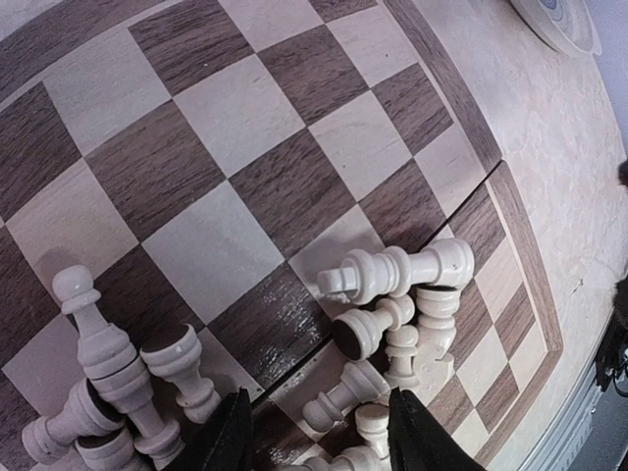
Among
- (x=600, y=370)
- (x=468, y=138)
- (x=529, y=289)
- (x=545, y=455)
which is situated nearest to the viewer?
(x=468, y=138)

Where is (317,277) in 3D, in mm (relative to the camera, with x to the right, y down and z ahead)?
(1, 13, 107)

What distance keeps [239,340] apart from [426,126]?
103 mm

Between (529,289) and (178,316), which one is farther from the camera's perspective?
(529,289)

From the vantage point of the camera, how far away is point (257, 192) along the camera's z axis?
0.100 m

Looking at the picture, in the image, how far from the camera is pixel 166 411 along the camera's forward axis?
0.281 feet

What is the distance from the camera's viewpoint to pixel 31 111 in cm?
7.2

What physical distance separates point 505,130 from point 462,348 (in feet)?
0.455

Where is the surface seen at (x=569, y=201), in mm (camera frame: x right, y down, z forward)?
(205, -28, 226)

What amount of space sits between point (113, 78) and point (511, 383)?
0.220m

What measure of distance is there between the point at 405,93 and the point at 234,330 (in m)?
0.104

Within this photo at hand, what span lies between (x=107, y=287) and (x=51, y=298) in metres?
0.018

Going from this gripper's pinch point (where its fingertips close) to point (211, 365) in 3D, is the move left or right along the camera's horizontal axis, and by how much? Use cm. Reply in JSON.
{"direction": "left", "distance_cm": 3.1}

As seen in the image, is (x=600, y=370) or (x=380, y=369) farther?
(x=600, y=370)

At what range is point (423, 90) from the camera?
0.126 meters

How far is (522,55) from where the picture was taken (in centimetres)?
20.5

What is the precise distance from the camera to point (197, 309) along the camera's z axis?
0.303 ft

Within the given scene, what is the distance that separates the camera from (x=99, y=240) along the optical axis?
3.21 inches

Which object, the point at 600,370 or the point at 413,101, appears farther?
the point at 600,370

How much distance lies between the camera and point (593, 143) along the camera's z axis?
0.848ft

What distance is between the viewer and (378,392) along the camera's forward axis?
102 mm

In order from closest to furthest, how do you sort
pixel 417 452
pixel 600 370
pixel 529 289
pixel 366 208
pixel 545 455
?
pixel 417 452
pixel 366 208
pixel 529 289
pixel 545 455
pixel 600 370

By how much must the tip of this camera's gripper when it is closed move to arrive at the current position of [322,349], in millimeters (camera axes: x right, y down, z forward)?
(1, -14, 14)

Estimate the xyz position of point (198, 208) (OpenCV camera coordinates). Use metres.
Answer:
(-0.032, -0.008, 0.093)

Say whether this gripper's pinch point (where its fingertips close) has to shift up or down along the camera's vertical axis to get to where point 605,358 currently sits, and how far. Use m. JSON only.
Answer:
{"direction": "down", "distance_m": 0.079}

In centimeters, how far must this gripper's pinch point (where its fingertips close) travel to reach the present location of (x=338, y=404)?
0.9

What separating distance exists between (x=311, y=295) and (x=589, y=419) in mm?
406
